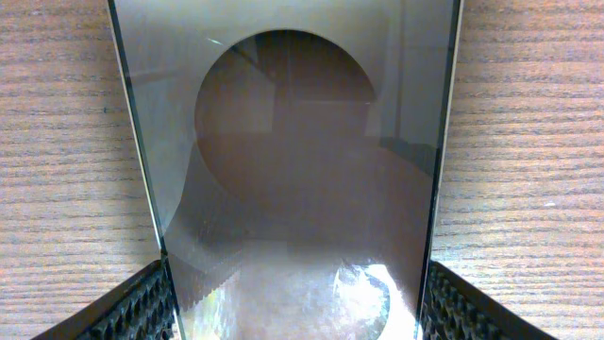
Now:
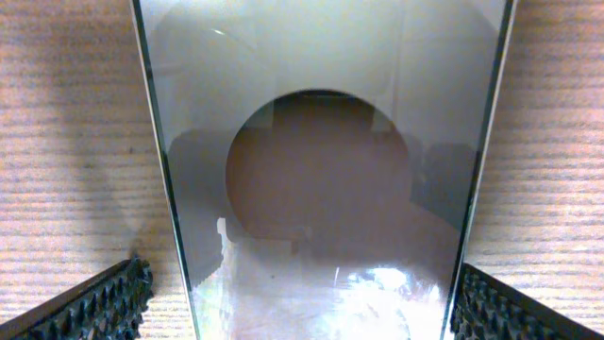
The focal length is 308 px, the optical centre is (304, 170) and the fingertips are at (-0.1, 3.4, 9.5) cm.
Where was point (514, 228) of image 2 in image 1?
[487, 184]
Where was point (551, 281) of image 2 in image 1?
[524, 239]
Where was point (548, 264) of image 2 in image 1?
[521, 222]
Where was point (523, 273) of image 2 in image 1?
[497, 231]
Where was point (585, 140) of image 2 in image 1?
[549, 93]
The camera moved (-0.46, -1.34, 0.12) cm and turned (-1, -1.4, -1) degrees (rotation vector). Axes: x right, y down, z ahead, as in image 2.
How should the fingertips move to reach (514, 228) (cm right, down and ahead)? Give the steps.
Same point in image 1: (487, 184)
Lens distortion: small
With the camera's turn undone = (487, 184) rotated by (1, 1.4, 1) degrees = (497, 182)
Parallax in y = 182 - 228 = -46 px
Pixels from centre = 182 - 170 = 12 px
Depth = (focal length * move down - pixels from centre * move ahead) / parallax = (308 * (-1.34) - 12 * 0.12) / (-46) = (-412.72 - 1.44) / (-46) = -414.16 / (-46) = 9.0 cm
Right of the camera = (x - centre x) * depth / focal length = (514 - 304) * 9.0 / 308 = 6.1 cm
Down from the camera = (y - centre y) * depth / focal length = (228 - 170) * 9.0 / 308 = 1.7 cm
From the fingertips = (right, down, depth) - fingertips = (6.1, 1.7, 9.0) - (-0.1, 3.4, 9.5) = (6.2, -1.7, -0.5) cm
Is that point where the fingertips would close? no
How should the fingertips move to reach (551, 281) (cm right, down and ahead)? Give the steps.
Same point in image 1: (524, 239)
Lens distortion: small
With the camera's turn undone = (524, 239) rotated by (1, 1.4, 1) degrees = (533, 239)
Parallax in y = 239 - 281 = -42 px
Pixels from centre = 239 - 170 = 69 px
Depth = (focal length * move down - pixels from centre * move ahead) / parallax = (308 * (-1.34) - 69 * 0.12) / (-42) = (-412.72 - 8.28) / (-42) = -421 / (-42) = 10.0 cm
Right of the camera = (x - centre x) * depth / focal length = (551 - 304) * 10.0 / 308 = 8.0 cm
Down from the camera = (y - centre y) * depth / focal length = (281 - 170) * 10.0 / 308 = 3.6 cm
From the fingertips = (right, down, depth) - fingertips = (8.0, 3.6, 10.0) - (-0.1, 3.4, 9.5) = (8.1, 0.2, 0.5) cm
Is that point where the fingertips would close? no
